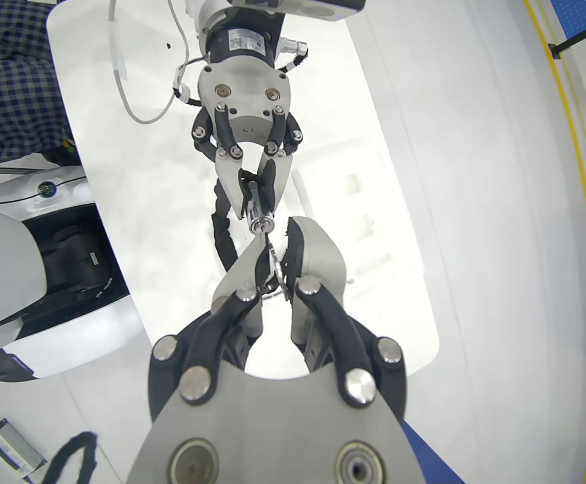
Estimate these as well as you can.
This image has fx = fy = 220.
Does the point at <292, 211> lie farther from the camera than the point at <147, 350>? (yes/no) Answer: No.
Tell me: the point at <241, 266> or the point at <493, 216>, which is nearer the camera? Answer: The point at <241, 266>.
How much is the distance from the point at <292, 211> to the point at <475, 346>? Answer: Approximately 1.66 meters.
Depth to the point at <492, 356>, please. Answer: Approximately 1.34 meters.
